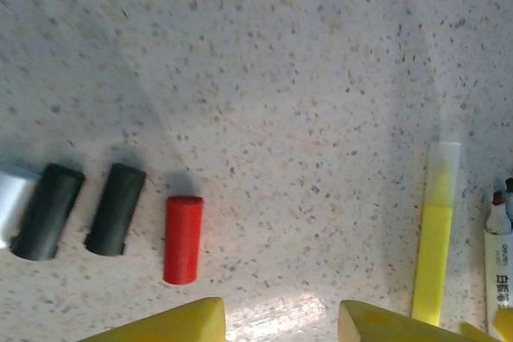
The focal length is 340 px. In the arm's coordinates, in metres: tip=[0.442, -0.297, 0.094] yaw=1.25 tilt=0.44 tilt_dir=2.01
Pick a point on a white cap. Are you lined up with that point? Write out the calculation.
White cap: pixel (18, 180)
Going straight down, the gripper lands at: (230, 236)
Error right in the picture ≈ -0.082 m
Error up in the picture ≈ 0.034 m
Picture right, in the arm's axes = (cos(yaw), sin(yaw)) = (cos(1.25), sin(1.25)) = (0.315, 0.949)
Picture up, in the arm's axes = (-sin(yaw), cos(yaw)) = (-0.949, 0.315)
Move = error right × picture right + error up × picture up = -0.082 × (0.315, 0.949) + 0.034 × (-0.949, 0.315) = (-0.058, -0.067) m
Goal = tip + move = (0.442, -0.297) + (-0.058, -0.067) = (0.384, -0.364) m
Length of the move = √((-0.058)² + (-0.067)²) = 0.089 m
Lined up (within 0.02 m)? 0.089 ≥ 0.02, so no
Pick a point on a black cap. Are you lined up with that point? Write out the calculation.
Black cap: pixel (104, 241)
Going straight down, the gripper lands at: (230, 236)
Error right in the picture ≈ -0.055 m
Error up in the picture ≈ 0.006 m
Picture right, in the arm's axes = (cos(yaw), sin(yaw)) = (cos(1.25), sin(1.25)) = (0.315, 0.949)
Picture up, in the arm's axes = (-sin(yaw), cos(yaw)) = (-0.949, 0.315)
Move = error right × picture right + error up × picture up = -0.055 × (0.315, 0.949) + 0.006 × (-0.949, 0.315) = (-0.023, -0.050) m
Goal = tip + move = (0.442, -0.297) + (-0.023, -0.050) = (0.419, -0.347) m
Length of the move = √((-0.023)² + (-0.050)²) = 0.055 m
Lined up (within 0.02 m)? 0.055 ≥ 0.02, so no
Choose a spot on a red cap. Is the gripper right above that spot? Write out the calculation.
Red cap: pixel (183, 224)
Going straight down, the gripper lands at: (230, 236)
Error right in the picture ≈ -0.022 m
Error up in the picture ≈ 0.013 m
Picture right, in the arm's axes = (cos(yaw), sin(yaw)) = (cos(1.25), sin(1.25)) = (0.315, 0.949)
Picture up, in the arm's axes = (-sin(yaw), cos(yaw)) = (-0.949, 0.315)
Move = error right × picture right + error up × picture up = -0.022 × (0.315, 0.949) + 0.013 × (-0.949, 0.315) = (-0.019, -0.017) m
Goal = tip + move = (0.442, -0.297) + (-0.019, -0.017) = (0.423, -0.314) m
Length of the move = √((-0.019)² + (-0.017)²) = 0.025 m
Lined up (within 0.02 m)? 0.025 ≥ 0.02, so no
